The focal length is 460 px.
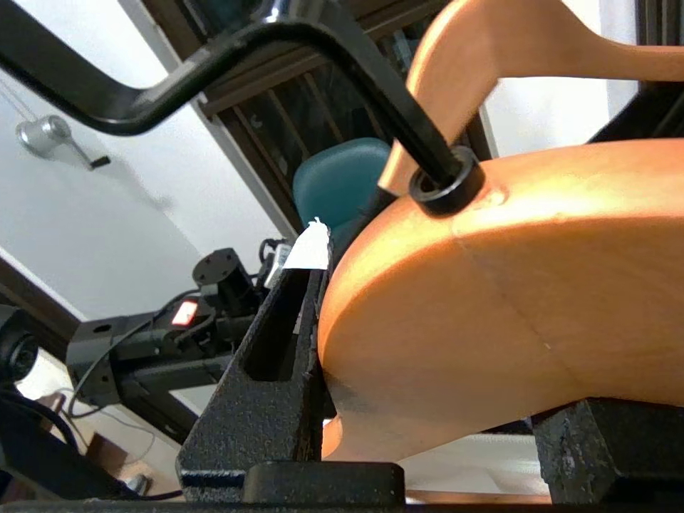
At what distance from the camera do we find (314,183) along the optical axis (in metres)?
1.573

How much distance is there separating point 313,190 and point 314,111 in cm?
27.2

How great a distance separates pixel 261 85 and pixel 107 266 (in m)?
0.719

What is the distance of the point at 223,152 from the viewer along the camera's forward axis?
158.3 cm

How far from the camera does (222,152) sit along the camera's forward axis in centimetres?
158.4

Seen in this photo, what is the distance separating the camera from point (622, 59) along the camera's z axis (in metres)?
0.242

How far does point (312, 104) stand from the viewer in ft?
5.163

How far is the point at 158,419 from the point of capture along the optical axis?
151.4 cm

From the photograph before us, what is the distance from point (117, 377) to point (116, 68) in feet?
3.617

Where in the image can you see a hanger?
(565, 286)

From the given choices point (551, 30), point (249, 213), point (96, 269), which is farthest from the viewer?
point (249, 213)

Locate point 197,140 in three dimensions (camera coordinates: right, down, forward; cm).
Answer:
(-46.7, -38.3, 155.2)

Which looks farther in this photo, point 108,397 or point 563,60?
point 108,397

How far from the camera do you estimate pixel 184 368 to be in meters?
0.598

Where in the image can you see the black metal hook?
(363, 70)

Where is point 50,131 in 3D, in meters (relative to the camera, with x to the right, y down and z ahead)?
(-0.763, -0.329, 1.273)

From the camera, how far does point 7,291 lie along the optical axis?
1150mm

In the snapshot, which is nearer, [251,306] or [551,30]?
[551,30]

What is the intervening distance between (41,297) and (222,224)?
26.81 inches
